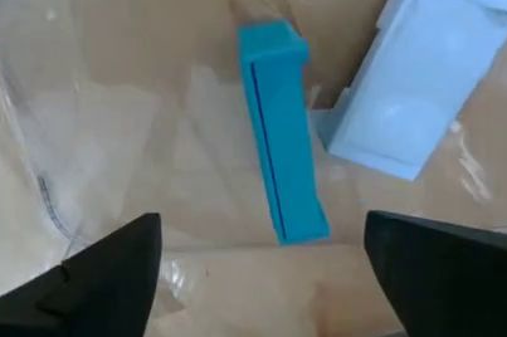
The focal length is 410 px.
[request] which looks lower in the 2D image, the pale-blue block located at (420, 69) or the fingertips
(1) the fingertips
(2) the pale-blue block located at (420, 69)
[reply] (1)
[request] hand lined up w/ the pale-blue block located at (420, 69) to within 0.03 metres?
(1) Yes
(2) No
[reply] (2)
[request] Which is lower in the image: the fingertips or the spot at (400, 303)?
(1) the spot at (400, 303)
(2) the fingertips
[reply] (1)
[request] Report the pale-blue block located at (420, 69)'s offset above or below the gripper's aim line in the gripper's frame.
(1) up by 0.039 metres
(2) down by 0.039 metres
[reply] (1)
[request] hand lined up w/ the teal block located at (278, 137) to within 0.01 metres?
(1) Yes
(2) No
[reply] (2)
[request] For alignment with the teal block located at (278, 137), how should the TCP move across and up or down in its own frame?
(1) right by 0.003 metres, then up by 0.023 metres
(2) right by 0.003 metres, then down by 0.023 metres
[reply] (1)
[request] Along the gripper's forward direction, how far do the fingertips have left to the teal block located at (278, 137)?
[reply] 0.010 metres
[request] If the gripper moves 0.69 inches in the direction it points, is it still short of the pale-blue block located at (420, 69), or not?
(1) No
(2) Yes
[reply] (2)
